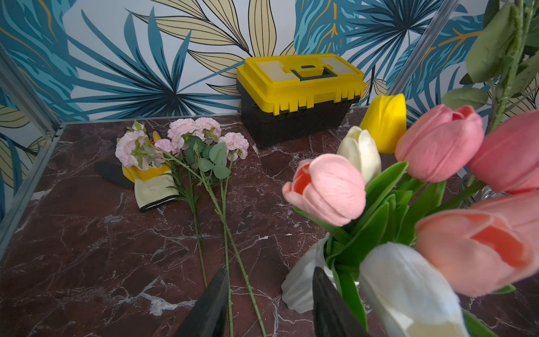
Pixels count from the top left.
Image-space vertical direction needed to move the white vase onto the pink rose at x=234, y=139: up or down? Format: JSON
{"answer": "up"}

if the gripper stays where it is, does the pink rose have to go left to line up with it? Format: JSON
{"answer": false}

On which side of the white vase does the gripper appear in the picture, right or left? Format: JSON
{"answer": "left"}

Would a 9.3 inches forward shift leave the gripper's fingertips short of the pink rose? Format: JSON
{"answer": true}

